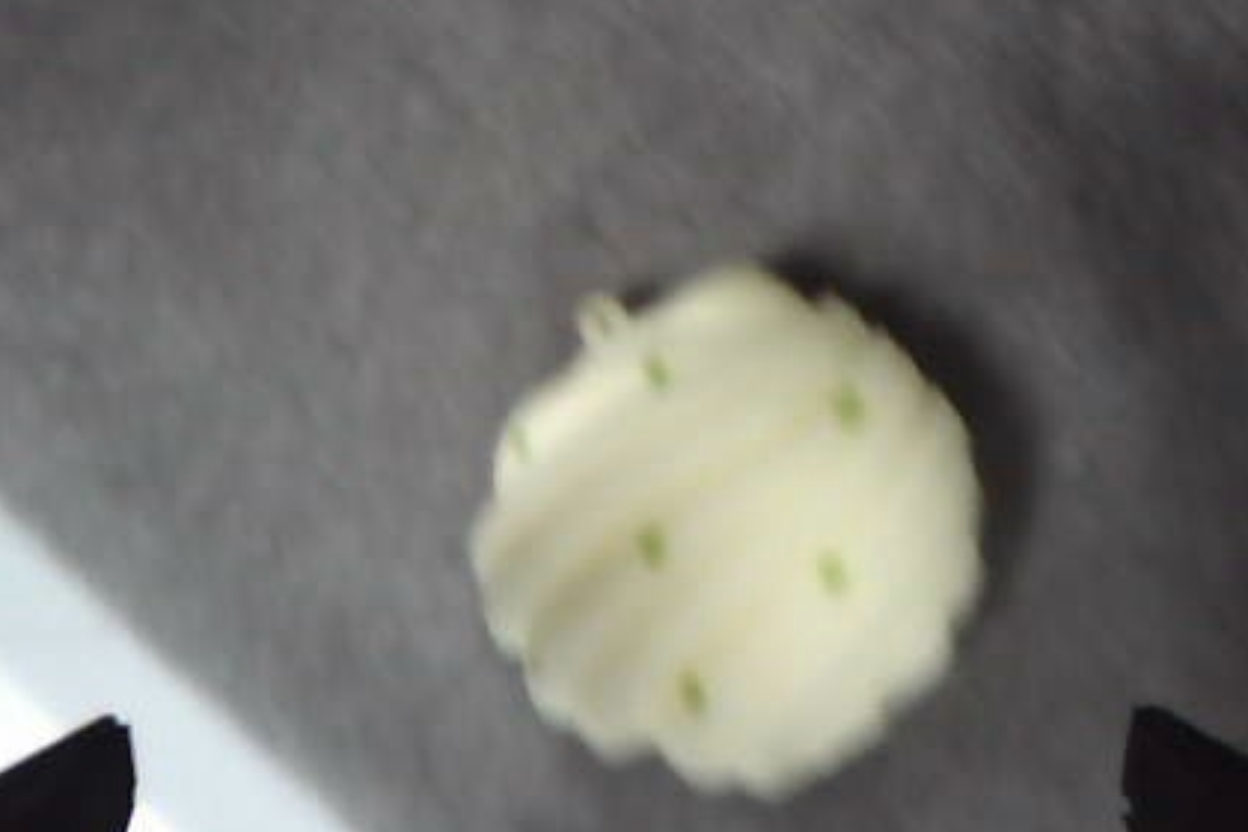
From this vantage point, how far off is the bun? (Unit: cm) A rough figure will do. 14 cm.
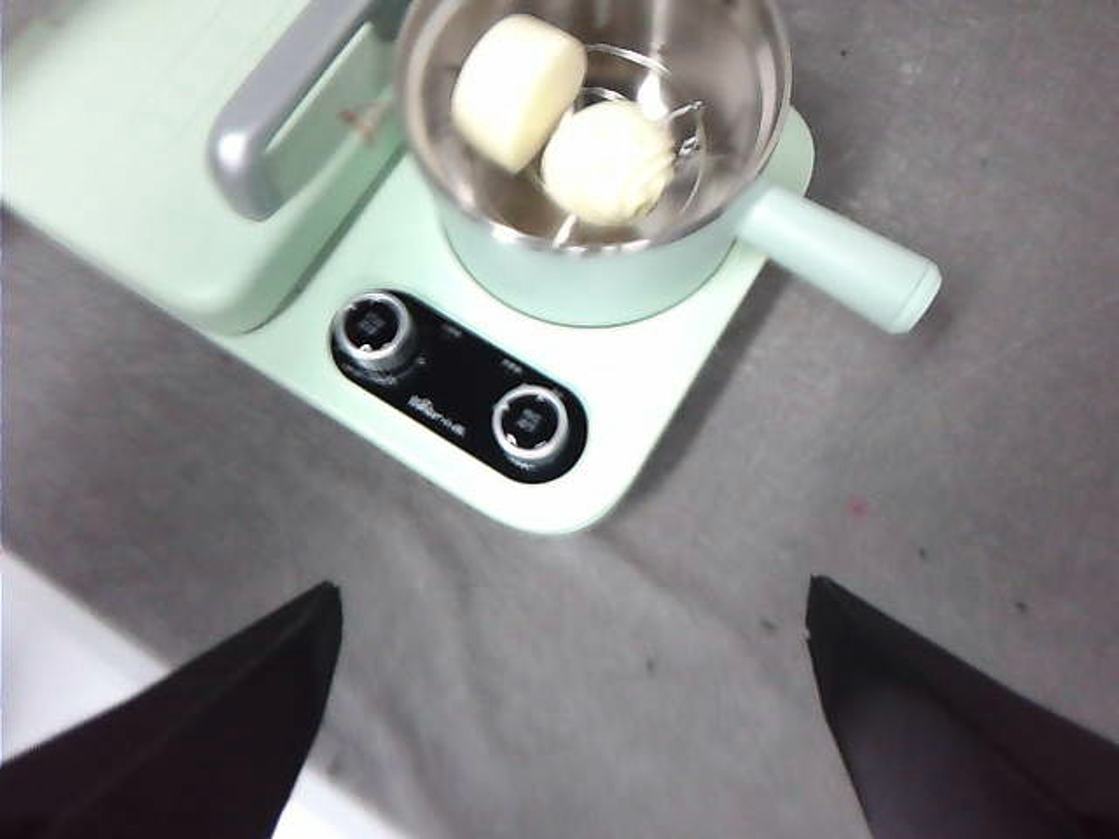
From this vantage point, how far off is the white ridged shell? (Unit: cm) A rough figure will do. 33 cm.
